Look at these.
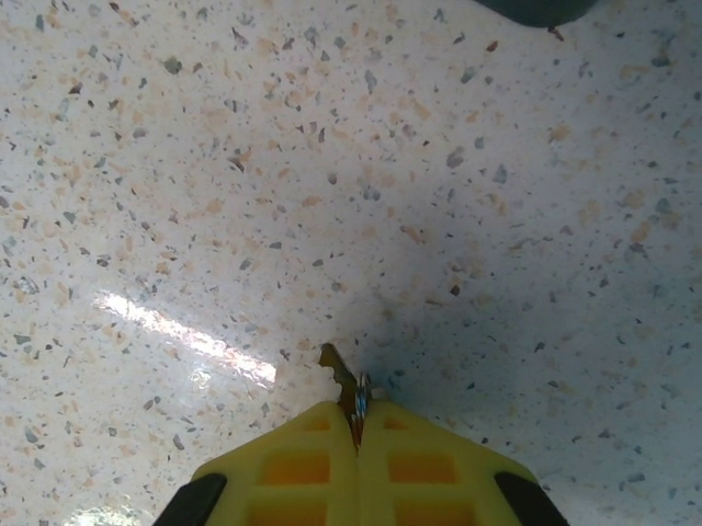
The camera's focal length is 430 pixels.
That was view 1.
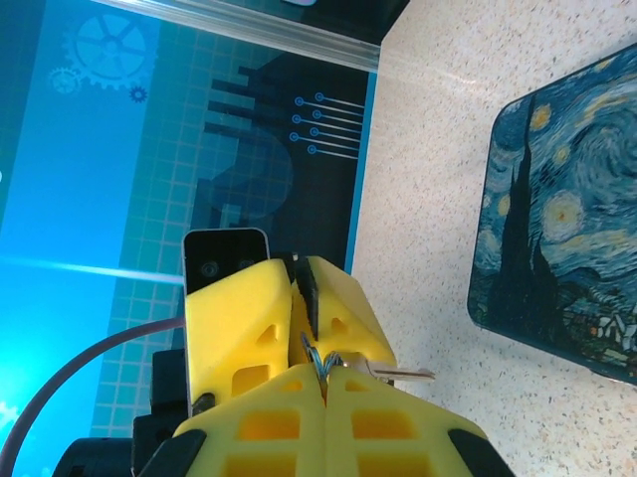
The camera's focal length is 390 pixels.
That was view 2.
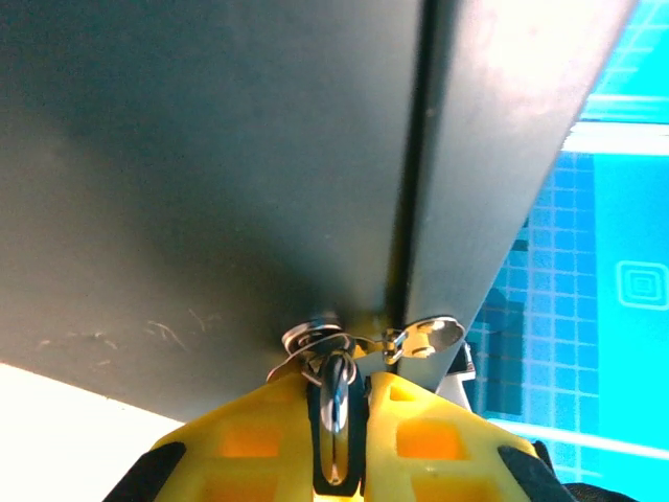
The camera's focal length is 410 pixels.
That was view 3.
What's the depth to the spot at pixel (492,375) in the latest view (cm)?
Around 63.4 cm.
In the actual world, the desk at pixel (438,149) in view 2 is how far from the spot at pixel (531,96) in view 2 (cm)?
Around 25.5 cm.
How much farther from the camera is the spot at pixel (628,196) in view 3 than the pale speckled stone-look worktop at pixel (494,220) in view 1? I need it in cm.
59.5 cm.
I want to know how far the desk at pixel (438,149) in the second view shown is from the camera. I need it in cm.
Around 45.3 cm.
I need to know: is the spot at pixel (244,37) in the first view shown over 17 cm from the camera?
No.
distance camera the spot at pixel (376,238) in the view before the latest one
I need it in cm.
Around 60.0 cm.
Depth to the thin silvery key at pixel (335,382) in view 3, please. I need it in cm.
Around 7.1 cm.
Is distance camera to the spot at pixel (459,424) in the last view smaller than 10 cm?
Yes.
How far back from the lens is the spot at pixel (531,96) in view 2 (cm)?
Around 20.2 cm.
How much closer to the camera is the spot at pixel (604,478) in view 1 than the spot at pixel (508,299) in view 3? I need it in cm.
57.1 cm.
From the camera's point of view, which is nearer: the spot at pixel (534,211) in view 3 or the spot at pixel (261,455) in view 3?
The spot at pixel (261,455) in view 3.
